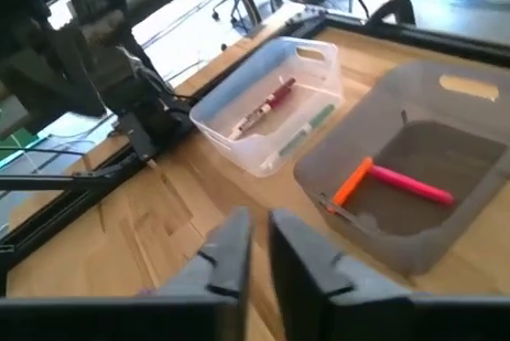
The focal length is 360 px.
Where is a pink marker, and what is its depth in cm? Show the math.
Position in the image: (391, 177)
Edge pixels: (371, 169), (454, 201)
Size in the image = √((454 − 371)² + (201 − 169)²) = 89 px
Actual size ≈ 8.7 cm
Distance = focal length × actual size ÷ size in the image = 360 × 8.7 ÷ 89 = 35.2 cm
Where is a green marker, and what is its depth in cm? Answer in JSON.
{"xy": [327, 109], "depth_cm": 49.8}
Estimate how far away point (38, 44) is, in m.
0.29
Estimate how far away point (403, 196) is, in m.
0.37
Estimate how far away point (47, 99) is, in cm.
28.5
